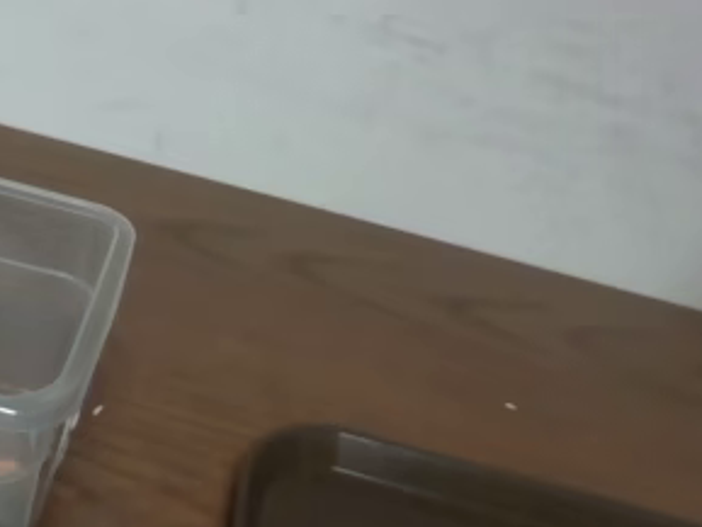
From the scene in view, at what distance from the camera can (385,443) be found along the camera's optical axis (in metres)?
0.378

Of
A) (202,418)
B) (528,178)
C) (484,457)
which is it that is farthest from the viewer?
(528,178)

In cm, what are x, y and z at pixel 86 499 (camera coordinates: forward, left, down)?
(30.2, 10.6, 9.5)

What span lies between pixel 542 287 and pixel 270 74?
26.0cm

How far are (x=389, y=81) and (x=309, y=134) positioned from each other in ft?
0.224

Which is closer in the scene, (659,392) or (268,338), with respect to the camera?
(268,338)

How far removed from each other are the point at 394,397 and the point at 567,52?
0.291 m

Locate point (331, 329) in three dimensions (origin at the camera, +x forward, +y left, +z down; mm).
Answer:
(480, 14, 40)

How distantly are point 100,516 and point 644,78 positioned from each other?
1.585ft

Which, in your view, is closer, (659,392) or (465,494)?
(465,494)

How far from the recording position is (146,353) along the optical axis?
39.7 cm

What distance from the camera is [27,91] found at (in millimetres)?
560

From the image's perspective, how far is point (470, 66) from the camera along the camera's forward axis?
1.915ft

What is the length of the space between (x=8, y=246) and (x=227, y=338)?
6.05 inches

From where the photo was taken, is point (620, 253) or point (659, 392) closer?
point (659, 392)

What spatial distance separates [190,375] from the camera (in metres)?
0.394

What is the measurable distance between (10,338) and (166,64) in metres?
0.295

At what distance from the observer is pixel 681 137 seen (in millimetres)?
622

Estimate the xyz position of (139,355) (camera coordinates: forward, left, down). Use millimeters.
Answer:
(393, 109, 47)

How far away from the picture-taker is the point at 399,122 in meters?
0.597

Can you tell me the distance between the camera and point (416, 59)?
0.578 m

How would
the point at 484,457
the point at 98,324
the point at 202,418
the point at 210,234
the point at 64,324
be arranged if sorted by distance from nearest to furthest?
the point at 98,324, the point at 64,324, the point at 202,418, the point at 484,457, the point at 210,234

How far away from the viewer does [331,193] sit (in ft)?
2.026
